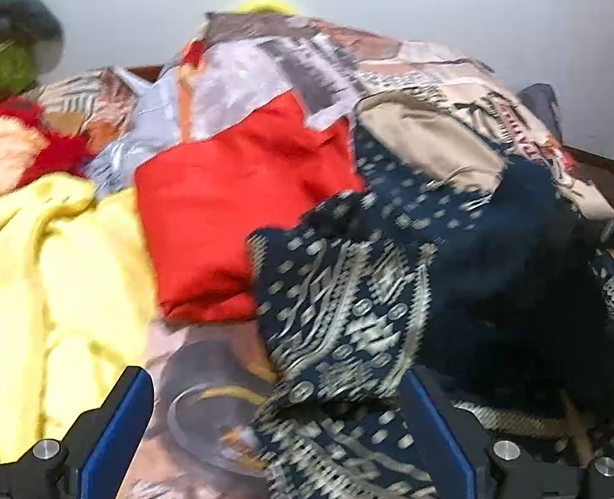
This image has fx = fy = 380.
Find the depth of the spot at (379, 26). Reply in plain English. The spot at (379, 26) lies at roughly 1.33 metres from the camera.
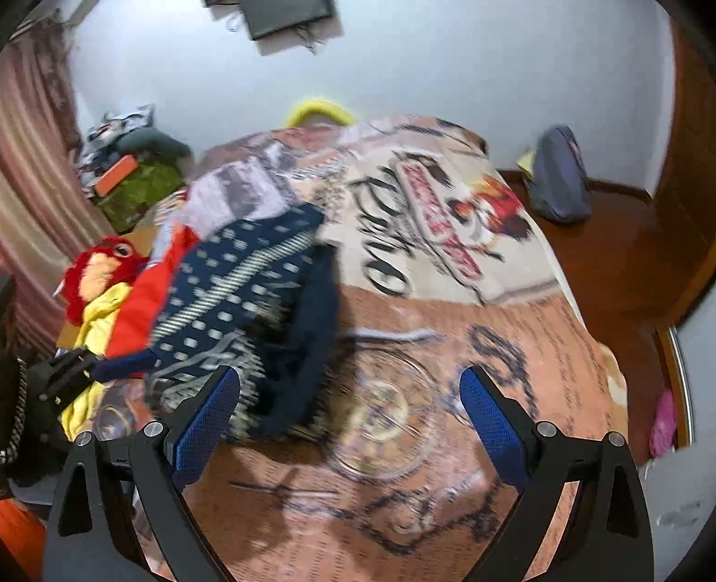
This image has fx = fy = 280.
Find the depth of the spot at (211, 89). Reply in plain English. The spot at (211, 89) lies at roughly 1.08 metres from the camera.
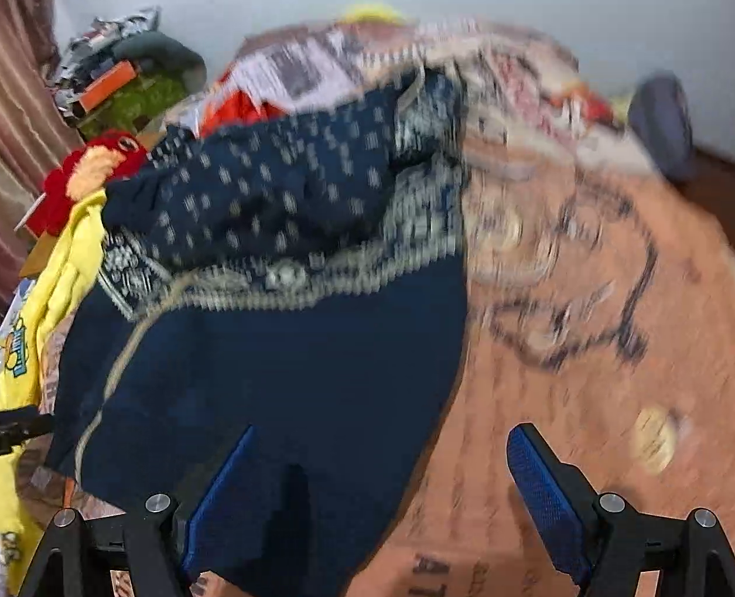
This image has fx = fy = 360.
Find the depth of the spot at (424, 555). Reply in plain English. The spot at (424, 555) lies at roughly 0.11 metres from the camera.
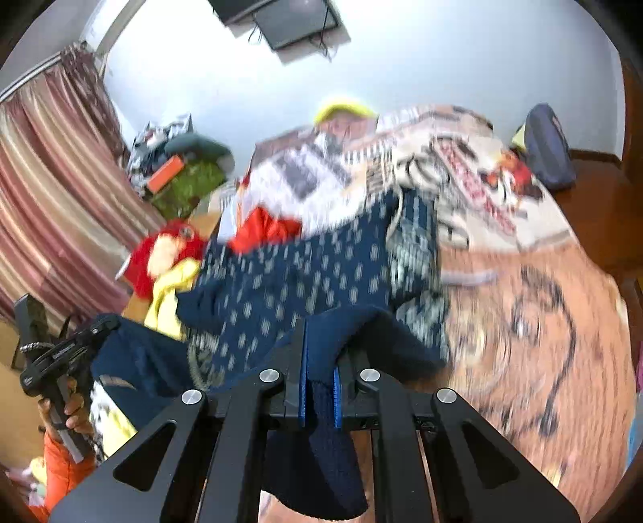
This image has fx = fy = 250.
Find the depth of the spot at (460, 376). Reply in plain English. The spot at (460, 376) lies at roughly 0.21 metres from the camera.
